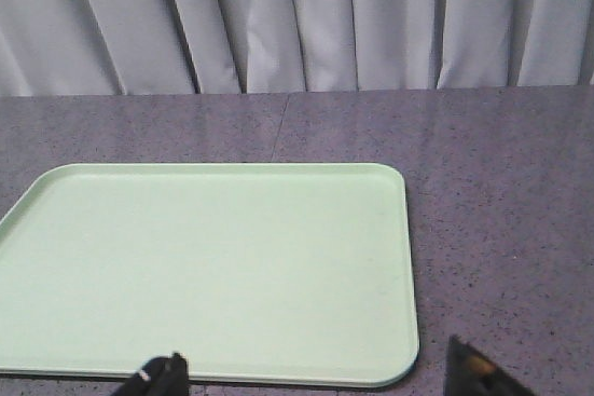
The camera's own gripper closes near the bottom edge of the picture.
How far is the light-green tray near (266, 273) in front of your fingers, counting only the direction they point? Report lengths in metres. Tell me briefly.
Still 0.301 m.
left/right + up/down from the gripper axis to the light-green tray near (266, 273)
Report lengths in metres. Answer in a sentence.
Move 0.035 m to the left and 0.103 m down.
